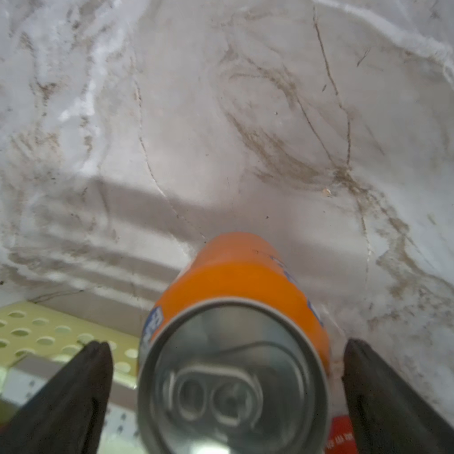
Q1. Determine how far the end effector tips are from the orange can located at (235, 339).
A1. 1.5 centimetres.

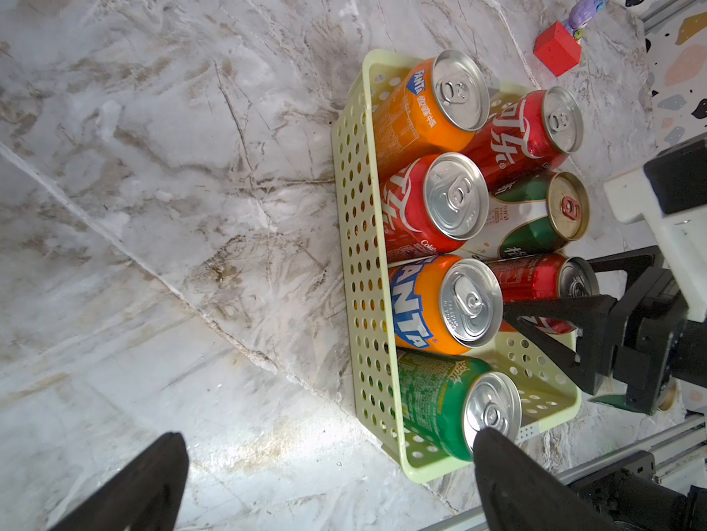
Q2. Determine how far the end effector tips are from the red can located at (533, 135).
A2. 27.5 centimetres.

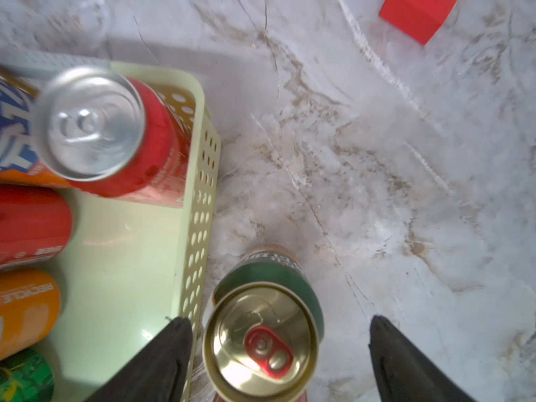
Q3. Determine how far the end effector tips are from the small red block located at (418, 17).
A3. 28.1 centimetres.

